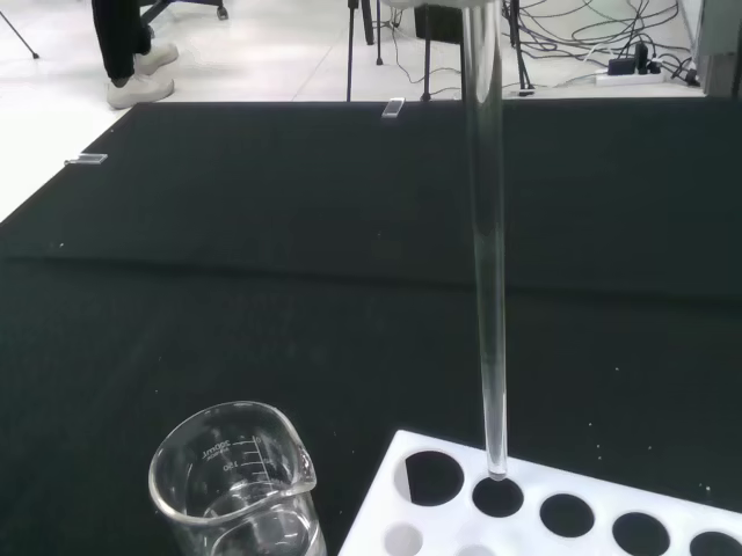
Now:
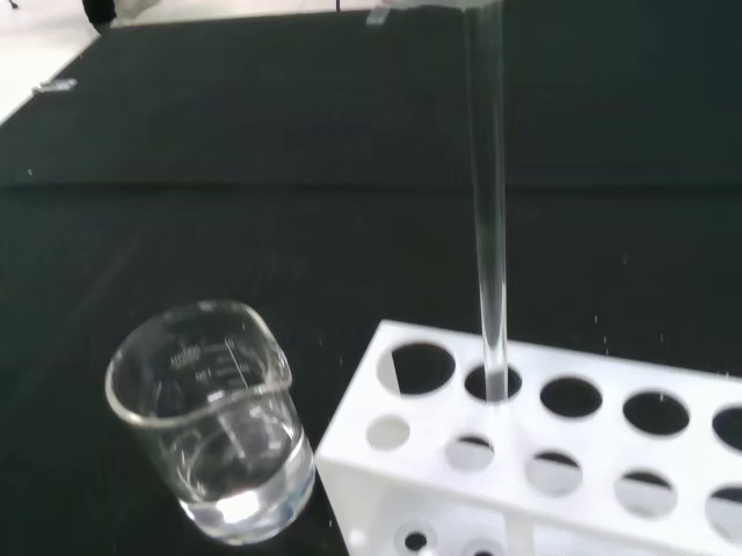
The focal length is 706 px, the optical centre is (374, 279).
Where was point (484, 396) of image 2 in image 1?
[489, 511]
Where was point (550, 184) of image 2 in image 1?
[548, 290]
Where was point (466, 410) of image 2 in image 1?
[474, 524]
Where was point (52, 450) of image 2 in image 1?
[78, 525]
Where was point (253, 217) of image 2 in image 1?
[271, 303]
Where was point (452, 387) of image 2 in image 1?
[461, 499]
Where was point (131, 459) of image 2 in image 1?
[152, 539]
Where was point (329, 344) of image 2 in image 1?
[341, 435]
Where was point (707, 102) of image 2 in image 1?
[695, 219]
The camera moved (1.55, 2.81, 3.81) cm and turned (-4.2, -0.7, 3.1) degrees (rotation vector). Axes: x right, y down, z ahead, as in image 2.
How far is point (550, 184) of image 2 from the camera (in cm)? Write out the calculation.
In image 1: (548, 290)
Lens distortion: small
With the camera's turn undone = (548, 290) rotated by (4.2, 0.7, -3.1) degrees = (556, 228)
Disparity in y = 228 - 184 = 44 px
Pixels from centre = 228 - 279 = -51 px
Depth = (focal length * move down - pixels from centre * move ahead) / disparity = (706 * 2.81 - (-51) * 3.81) / 44 = (1983.86 - (-194.31)) / 44 = 2178.17 / 44 = 49.5 cm
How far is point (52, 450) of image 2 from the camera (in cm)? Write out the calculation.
In image 1: (78, 525)
Lens distortion: small
With the camera's turn undone = (78, 525) rotated by (4.2, 0.7, -3.1) degrees = (107, 482)
Disparity in x = 107 - 52 = 55 px
Pixels from centre = 107 - 374 = -267 px
Depth = (focal length * move right - pixels from centre * move ahead) / disparity = (706 * 1.55 - (-267) * 3.81) / 55 = (1094.3 - (-1017.27)) / 55 = 2111.57 / 55 = 38.4 cm
